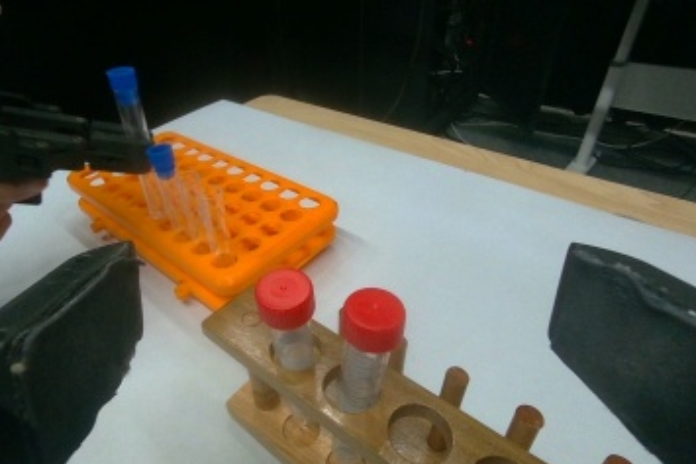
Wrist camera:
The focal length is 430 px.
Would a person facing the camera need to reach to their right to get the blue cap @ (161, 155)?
yes

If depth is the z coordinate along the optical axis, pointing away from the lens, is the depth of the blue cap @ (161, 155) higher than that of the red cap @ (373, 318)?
yes

